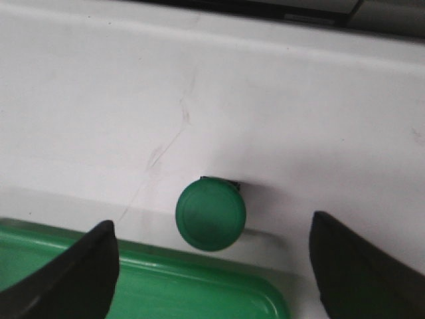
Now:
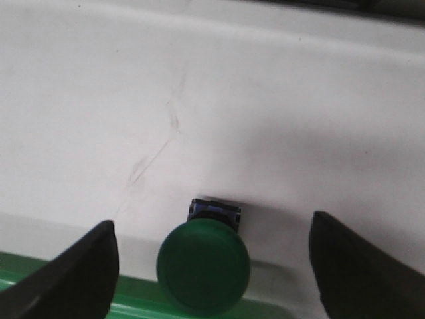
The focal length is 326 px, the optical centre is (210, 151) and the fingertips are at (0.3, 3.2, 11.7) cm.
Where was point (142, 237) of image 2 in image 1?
[158, 211]
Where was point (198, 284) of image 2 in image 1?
[206, 225]
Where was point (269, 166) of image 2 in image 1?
[264, 152]
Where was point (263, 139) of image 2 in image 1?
[259, 130]
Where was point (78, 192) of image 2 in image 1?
[105, 174]
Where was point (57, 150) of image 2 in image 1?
[88, 140]
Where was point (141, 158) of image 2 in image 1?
[158, 146]
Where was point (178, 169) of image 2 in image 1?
[189, 154]
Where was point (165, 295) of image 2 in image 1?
[182, 233]
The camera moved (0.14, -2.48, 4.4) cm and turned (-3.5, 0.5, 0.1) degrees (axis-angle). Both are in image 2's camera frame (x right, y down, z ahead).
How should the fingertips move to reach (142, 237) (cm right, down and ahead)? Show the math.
Same point in image 1: (158, 211)
Lens distortion: small
Corrected for the turn = (158, 211) rotated by (3.5, -0.5, -0.1) degrees = (156, 191)
Shift in y = 191 - 237 = -46 px
Pixels from centre = 191 - 151 = 40 px
Depth = (focal length · move down - pixels from centre · move ahead) / shift = (326 · (-2.48) - 40 · 4.4) / (-46) = (-808.48 - 176) / (-46) = -984.48 / (-46) = 21.4 cm
Right of the camera = (x - centre x) · depth / focal length = (142 - 210) · 21.4 / 326 = -4.5 cm
Down from the camera = (y - centre y) · depth / focal length = (237 - 151) · 21.4 / 326 = 5.6 cm
From the fingertips = (right, down, depth) - fingertips = (-4.5, 5.6, 21.4) - (0.3, 3.2, 11.7) = (-4.8, 2.4, 9.7) cm
Is that point where the fingertips would close? no
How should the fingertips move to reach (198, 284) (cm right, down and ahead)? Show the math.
Same point in image 1: (206, 225)
Lens distortion: small
Corrected for the turn = (206, 225) rotated by (3.5, -0.5, -0.1) degrees = (203, 204)
Shift in y = 204 - 284 = -80 px
Pixels from centre = 204 - 151 = 53 px
Depth = (focal length · move down - pixels from centre · move ahead) / shift = (326 · (-2.48) - 53 · 4.4) / (-80) = (-808.48 - 233.2) / (-80) = -1041.68 / (-80) = 13.0 cm
Right of the camera = (x - centre x) · depth / focal length = (198 - 210) · 13.0 / 326 = -0.5 cm
Down from the camera = (y - centre y) · depth / focal length = (284 - 151) · 13.0 / 326 = 5.3 cm
From the fingertips = (right, down, depth) - fingertips = (-0.5, 5.3, 13.0) - (0.3, 3.2, 11.7) = (-0.8, 2.1, 1.3) cm
Is that point where the fingertips would close? no
